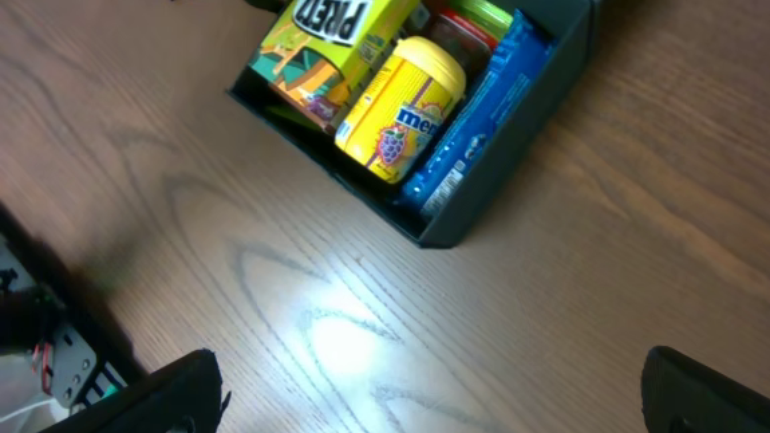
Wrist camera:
Query: Please give the horizontal and the vertical move that line up the jaws with the yellow can. Say it as you would aloud.
Result: left: zero inches; up: one inch
Query: how far in front of the tool tip is the yellow can, along the approach
Say it as you would aloud.
Result: nine inches
Query: So if I just push forward from here, do I pass within 2 inches of the box at (560,6)?
Result: no
Query: How far forward, along the gripper's axis, is the blue packet at (522,55) from the tips of the jaws? Say it as you would aloud.
Result: ten inches
Query: Does the TCP fall short of the box at (560,6) after 5 inches along its heading?
Result: yes
Query: On the wrist camera, does the arm need to shift up or down to be pointed dead at the blue packet at (522,55)?
Result: up
Query: left or right of the jaws: the blue packet at (522,55)
Result: right
